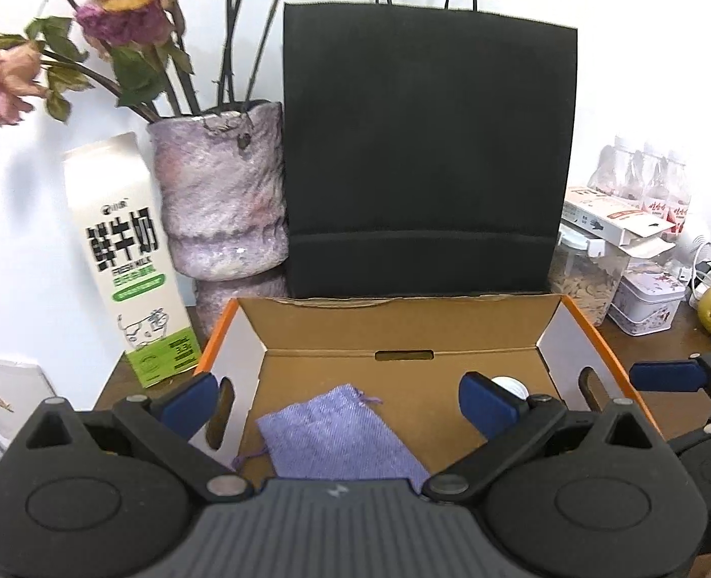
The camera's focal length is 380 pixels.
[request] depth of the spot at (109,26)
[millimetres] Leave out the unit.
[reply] 147
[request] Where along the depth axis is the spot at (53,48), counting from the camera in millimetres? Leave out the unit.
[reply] 187
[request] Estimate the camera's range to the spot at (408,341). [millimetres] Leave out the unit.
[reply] 367
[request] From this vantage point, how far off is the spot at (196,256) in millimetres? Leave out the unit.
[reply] 308
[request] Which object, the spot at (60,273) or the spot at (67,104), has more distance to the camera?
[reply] spot at (60,273)
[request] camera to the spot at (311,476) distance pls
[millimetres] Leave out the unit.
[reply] 252
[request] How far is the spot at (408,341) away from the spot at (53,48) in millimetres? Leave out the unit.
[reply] 428
